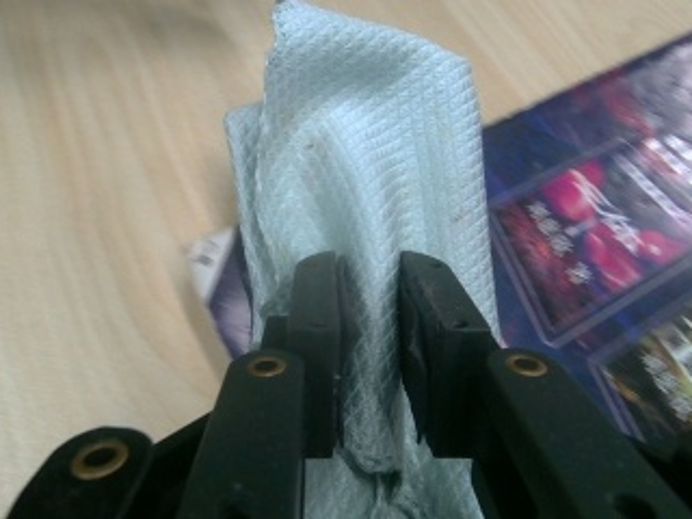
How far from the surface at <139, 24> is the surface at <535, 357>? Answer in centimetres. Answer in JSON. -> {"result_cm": 16.2}
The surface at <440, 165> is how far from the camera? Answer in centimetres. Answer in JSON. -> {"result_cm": 10.9}
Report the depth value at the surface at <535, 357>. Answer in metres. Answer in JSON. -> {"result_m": 0.071}
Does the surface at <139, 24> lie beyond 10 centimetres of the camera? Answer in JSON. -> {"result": true}
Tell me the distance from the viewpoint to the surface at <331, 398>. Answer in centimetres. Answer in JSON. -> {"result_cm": 7.2}
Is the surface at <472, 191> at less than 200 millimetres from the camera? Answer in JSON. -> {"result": true}
